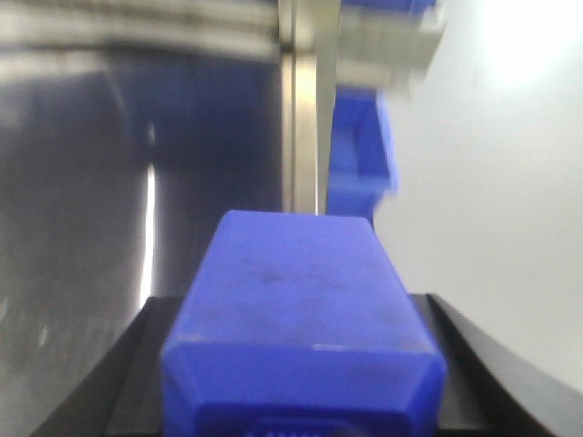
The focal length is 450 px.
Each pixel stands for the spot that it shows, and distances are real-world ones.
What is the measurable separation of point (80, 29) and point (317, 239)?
490mm

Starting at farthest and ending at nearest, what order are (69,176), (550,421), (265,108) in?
1. (265,108)
2. (69,176)
3. (550,421)

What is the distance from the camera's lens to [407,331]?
7.3 cm

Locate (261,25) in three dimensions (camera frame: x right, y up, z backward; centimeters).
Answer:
(-3.3, 20.0, -51.3)

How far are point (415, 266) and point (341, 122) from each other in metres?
0.431

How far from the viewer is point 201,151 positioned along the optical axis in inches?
16.24

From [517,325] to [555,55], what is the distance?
112.8cm

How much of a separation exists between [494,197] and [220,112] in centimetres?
103.3

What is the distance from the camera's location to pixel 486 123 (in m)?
1.460

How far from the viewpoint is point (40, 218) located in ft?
1.199

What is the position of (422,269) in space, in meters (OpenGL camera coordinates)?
(0.344, -0.181, -1.188)

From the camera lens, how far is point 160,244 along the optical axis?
1.150 feet

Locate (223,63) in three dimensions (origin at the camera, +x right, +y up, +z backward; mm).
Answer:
(-74, 151, -495)

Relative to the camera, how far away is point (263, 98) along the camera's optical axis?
17.99 inches

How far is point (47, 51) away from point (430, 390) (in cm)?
56.0

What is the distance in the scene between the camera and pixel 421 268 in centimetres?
119.1

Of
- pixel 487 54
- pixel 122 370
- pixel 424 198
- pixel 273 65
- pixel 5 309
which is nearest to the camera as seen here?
pixel 122 370

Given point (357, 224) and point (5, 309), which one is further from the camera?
point (5, 309)

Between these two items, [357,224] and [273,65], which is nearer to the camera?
[357,224]

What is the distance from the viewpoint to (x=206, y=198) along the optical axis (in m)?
0.378

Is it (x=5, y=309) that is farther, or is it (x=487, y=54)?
(x=487, y=54)

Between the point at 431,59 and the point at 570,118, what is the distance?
1171 mm

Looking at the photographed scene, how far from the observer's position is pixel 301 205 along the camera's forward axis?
14.66 inches
